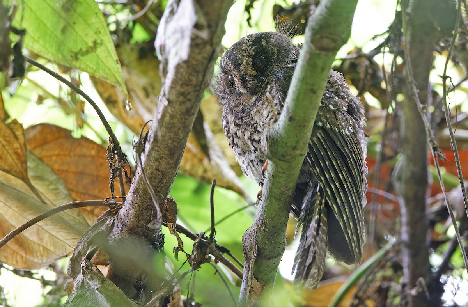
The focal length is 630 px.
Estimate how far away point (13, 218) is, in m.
0.398
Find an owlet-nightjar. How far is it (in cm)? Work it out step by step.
Pixel: (323, 159)
Endpoints: (247, 35), (353, 262)
Size in pixels = √((353 − 247)² + (262 − 35)²) = 251 px
True size ≈ 17.8 cm
Distance = focal length × true size / size in pixels = 630 × 17.8 / 251 = 44.7 cm
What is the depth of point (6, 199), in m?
0.389
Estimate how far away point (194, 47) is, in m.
0.281
